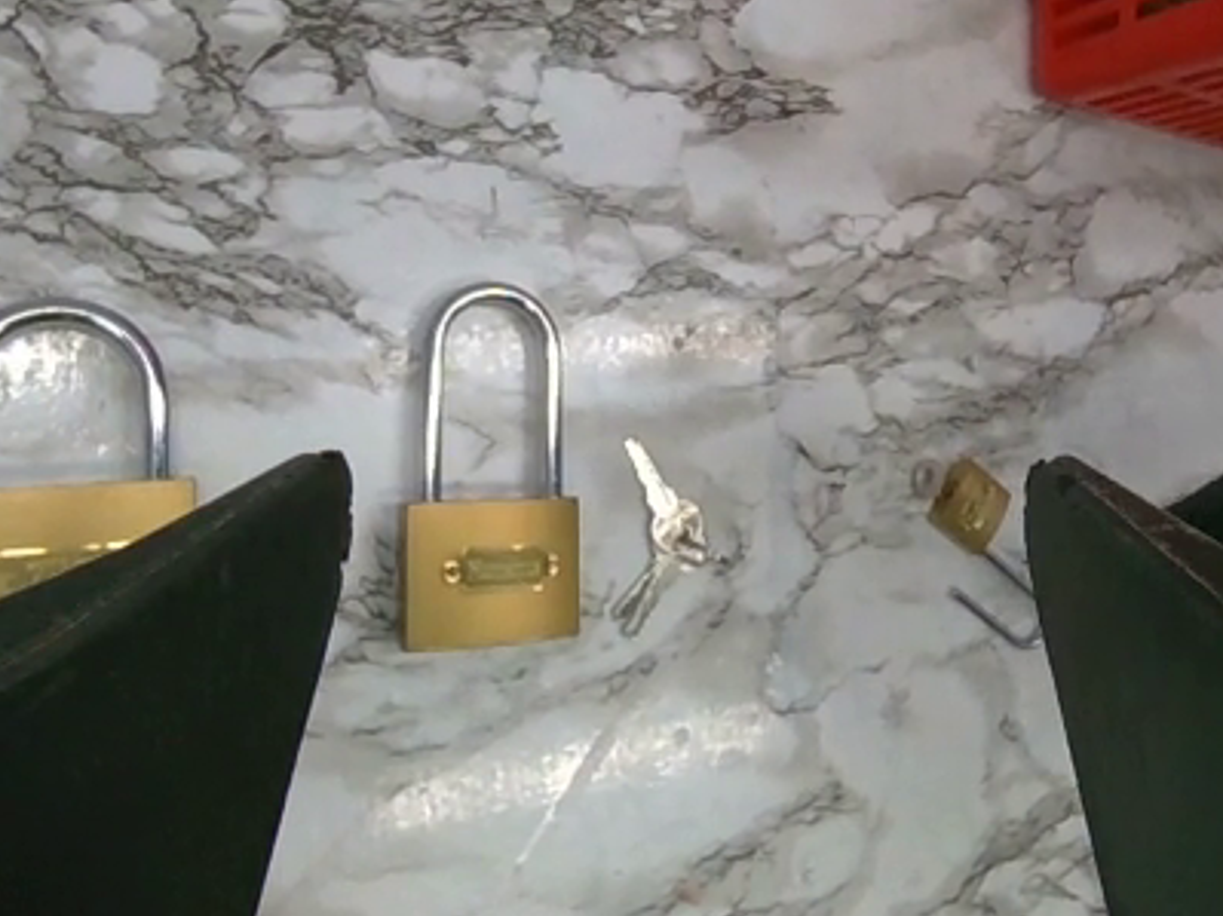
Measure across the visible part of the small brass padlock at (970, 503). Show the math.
Physical size ≈ 3.0 cm
Opposite edges: (953, 537), (986, 472)
Apparent size = √((986 - 953)² + (537 - 472)²) = 73 px
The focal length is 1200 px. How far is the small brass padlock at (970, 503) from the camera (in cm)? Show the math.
Depth = focal length · physical size / apparent size = 1200 · 3.0 / 73 = 49.3 cm
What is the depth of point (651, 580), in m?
0.416
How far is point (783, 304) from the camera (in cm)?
45.5
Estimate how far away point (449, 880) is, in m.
0.370
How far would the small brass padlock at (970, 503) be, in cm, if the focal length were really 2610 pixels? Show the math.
Depth = focal length · physical size / apparent size = 2610 · 3.0 / 73 = 107.3 cm
